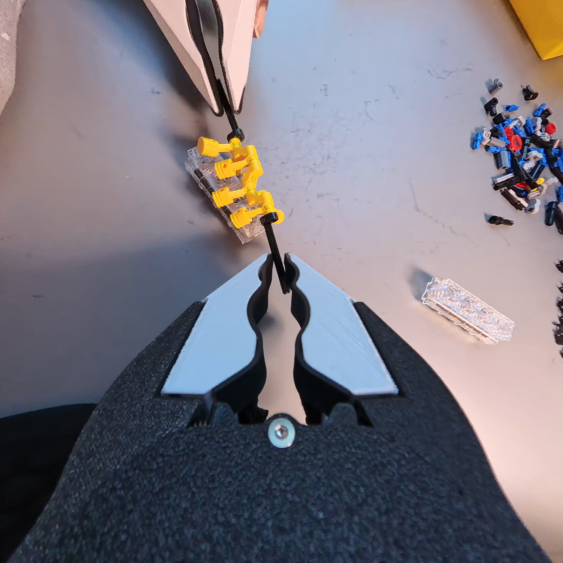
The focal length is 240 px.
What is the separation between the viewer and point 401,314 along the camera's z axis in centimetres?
18.4

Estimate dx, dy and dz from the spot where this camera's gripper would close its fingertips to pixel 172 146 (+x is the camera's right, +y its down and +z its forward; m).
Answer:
(-0.077, -0.080, 0.013)

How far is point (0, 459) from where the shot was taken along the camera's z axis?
0.108 metres

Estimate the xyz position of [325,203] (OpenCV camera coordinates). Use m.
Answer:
(0.035, -0.061, 0.185)

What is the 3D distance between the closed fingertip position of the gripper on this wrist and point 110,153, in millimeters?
133

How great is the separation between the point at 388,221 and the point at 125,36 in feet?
0.783

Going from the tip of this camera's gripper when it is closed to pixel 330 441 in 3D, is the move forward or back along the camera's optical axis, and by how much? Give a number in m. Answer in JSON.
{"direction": "back", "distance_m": 0.102}

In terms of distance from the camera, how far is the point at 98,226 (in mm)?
148

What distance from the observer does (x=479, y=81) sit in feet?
0.793

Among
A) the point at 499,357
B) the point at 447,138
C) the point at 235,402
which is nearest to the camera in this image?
the point at 235,402

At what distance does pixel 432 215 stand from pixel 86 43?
289mm

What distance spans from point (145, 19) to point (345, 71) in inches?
6.31

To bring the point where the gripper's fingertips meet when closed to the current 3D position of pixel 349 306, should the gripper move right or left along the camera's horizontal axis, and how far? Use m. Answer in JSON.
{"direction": "right", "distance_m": 0.027}

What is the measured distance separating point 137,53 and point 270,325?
0.217 m

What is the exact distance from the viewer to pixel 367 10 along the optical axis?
22.3cm

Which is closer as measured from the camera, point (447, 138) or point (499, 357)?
point (499, 357)

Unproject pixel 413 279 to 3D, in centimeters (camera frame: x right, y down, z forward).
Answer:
(10.6, -0.2, 19.1)

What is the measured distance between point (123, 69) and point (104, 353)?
194 millimetres

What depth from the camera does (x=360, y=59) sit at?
0.213 metres

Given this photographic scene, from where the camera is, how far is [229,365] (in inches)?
2.79

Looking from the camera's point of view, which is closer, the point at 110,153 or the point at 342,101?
the point at 110,153

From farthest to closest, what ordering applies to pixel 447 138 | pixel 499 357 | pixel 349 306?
pixel 447 138 → pixel 499 357 → pixel 349 306

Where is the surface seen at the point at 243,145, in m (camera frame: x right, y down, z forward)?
(-0.028, -0.101, 0.176)

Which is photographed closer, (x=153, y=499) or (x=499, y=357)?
(x=153, y=499)

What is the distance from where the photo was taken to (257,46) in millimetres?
192

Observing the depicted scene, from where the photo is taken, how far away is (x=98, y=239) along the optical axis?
147mm

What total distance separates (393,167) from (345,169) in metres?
0.046
